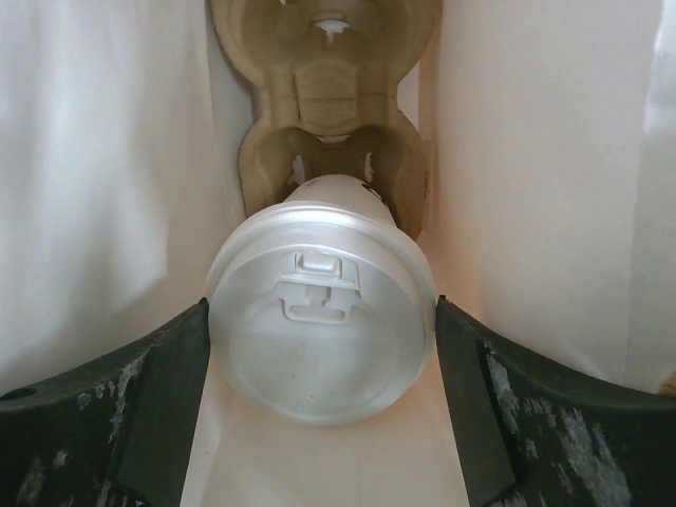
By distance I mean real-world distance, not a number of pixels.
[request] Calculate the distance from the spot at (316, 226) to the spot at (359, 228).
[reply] 14 mm
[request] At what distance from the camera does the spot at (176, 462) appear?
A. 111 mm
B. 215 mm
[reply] A. 111 mm
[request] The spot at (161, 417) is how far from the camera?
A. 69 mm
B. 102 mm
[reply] B. 102 mm
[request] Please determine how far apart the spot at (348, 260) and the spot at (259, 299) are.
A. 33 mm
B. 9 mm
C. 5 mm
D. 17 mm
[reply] A. 33 mm
